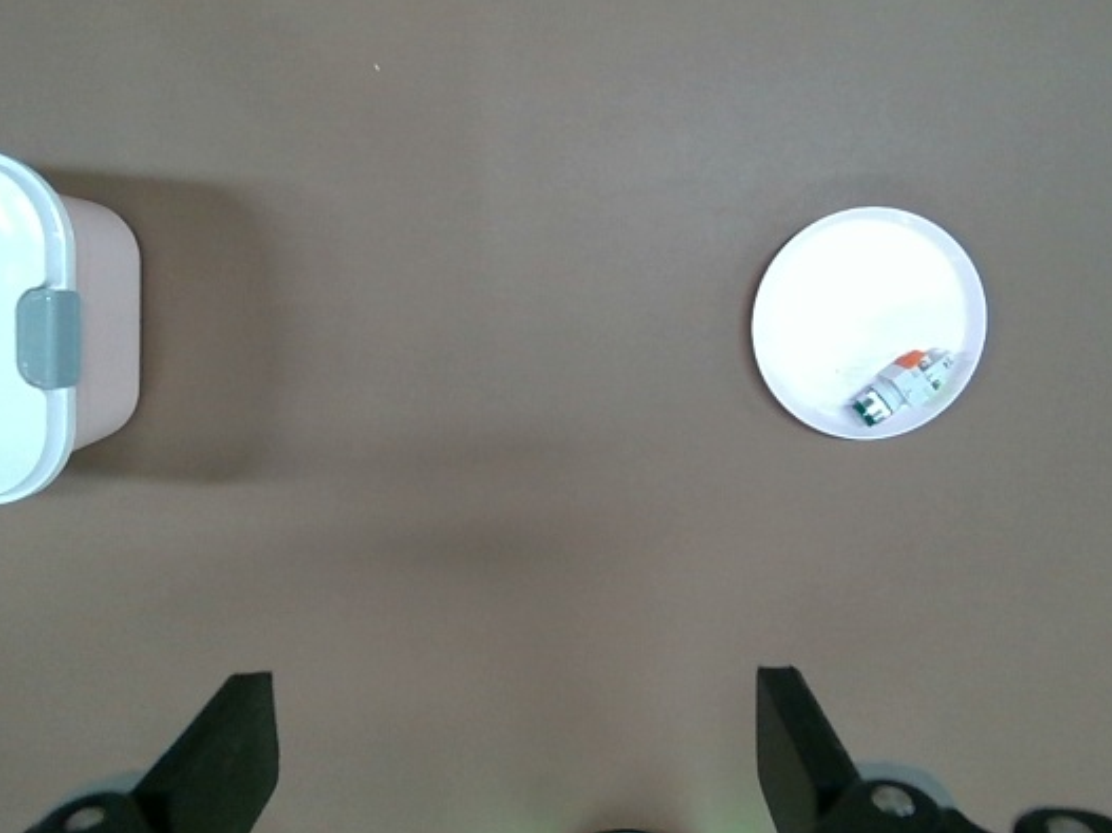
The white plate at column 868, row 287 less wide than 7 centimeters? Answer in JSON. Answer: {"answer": false}
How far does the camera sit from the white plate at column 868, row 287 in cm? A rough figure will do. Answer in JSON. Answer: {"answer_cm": 65}
